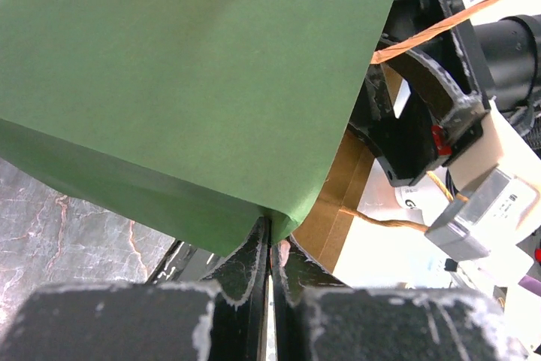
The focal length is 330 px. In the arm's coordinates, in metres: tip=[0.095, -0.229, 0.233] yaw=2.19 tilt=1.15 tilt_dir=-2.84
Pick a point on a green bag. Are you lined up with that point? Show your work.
Green bag: pixel (166, 105)
Spot straight below the gripper: (143, 229)
Offset right in the image ~ -0.047 m, after correcting for the viewing angle (in raw pixels, the point is right of the landing spot)
Offset up in the image ~ 0.048 m
Image right, in the arm's axes = (cos(yaw), sin(yaw)) = (cos(2.19), sin(2.19)) = (-0.580, 0.814)
Image up, in the arm's axes = (-sin(yaw), cos(yaw)) = (-0.814, -0.580)
Move = offset right * image right + offset up * image up = -0.047 * (-0.580, 0.814) + 0.048 * (-0.814, -0.580) = (-0.012, -0.066) m
Goal = tip + move = (0.095, -0.229) + (-0.012, -0.066) = (0.083, -0.295) m
Distance to move = sqrt((-0.012)**2 + (-0.066)**2) = 0.067 m
Lined up (within 0.02 m)? 0.067 >= 0.02, so no
